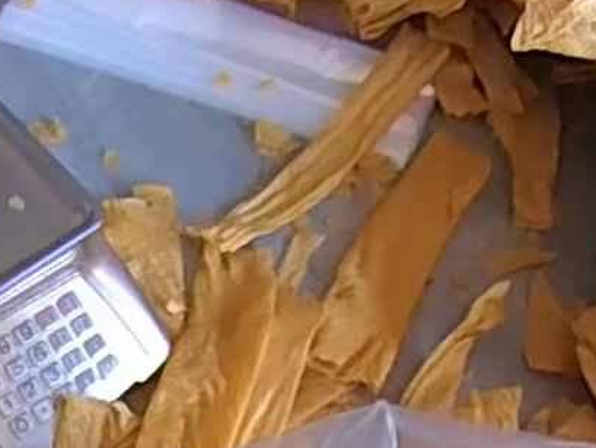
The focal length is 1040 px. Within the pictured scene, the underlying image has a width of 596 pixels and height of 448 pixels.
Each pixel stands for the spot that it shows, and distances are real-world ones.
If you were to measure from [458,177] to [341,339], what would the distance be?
0.218 m

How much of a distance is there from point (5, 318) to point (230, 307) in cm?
19.1

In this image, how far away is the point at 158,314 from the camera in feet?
2.757

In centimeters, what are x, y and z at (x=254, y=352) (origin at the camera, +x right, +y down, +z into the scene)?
(-3.5, 10.3, 82.8)

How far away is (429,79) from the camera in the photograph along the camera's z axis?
1.015 metres

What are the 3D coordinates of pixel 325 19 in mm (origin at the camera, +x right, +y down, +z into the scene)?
(26, -201, 1042)

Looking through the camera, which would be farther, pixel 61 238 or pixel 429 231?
pixel 429 231

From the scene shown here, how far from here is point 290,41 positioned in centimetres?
103.9

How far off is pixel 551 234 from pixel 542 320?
96mm

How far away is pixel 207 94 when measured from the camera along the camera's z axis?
3.307 feet

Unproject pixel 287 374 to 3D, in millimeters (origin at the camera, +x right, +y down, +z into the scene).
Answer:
(-9, 120, 825)

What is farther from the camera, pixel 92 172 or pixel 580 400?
pixel 92 172

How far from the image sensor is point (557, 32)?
2.746 ft

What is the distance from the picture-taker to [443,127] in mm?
1005

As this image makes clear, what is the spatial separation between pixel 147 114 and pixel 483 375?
38.7 centimetres

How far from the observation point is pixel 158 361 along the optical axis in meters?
0.812

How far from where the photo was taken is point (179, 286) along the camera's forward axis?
87.3 cm

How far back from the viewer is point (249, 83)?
1.010 meters

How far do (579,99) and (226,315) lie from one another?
1.370ft

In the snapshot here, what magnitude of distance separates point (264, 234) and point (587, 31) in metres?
0.307
